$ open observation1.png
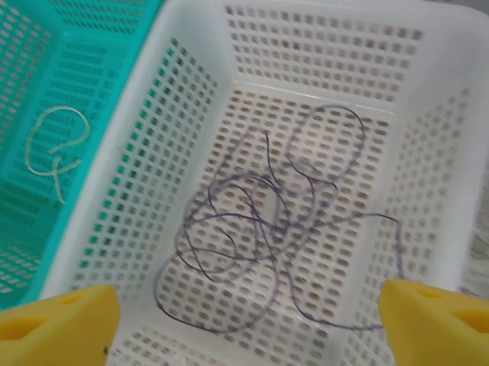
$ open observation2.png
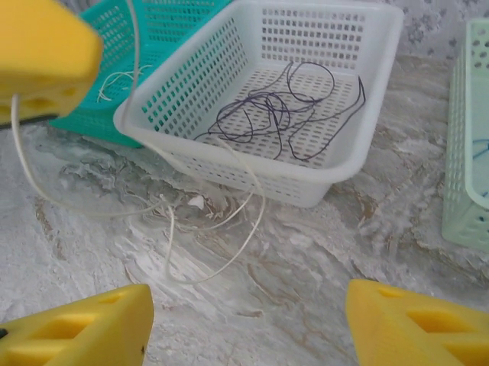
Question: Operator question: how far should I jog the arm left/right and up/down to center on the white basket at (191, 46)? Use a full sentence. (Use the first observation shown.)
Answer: The horizontal and vertical correction to target the white basket at (191, 46) is 52 millimeters left and 70 millimeters up.

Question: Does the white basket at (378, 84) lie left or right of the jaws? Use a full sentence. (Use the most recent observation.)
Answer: The lateral correction needed for the white basket at (378, 84) is to the right.

